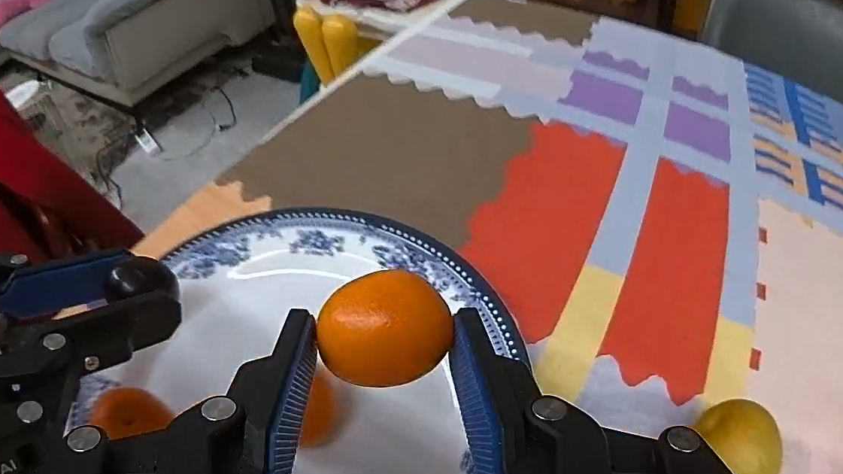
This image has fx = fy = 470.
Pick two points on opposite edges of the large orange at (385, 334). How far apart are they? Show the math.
Physical size ≈ 3.0 cm
Edge pixels: (368, 274), (400, 385)
Apparent size = √((400 − 368)² + (385 − 274)²) = 116 px
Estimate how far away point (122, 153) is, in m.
1.621
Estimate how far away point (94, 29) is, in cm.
127.4
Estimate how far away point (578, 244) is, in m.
0.243
